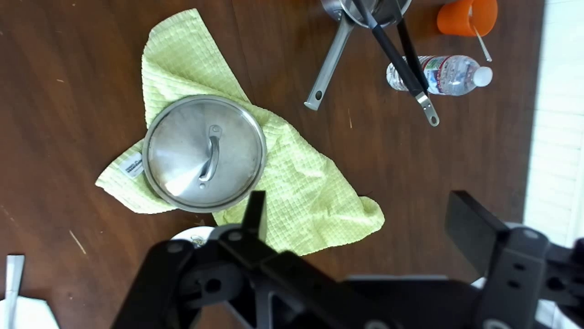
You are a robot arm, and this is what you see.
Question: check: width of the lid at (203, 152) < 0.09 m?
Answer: No.

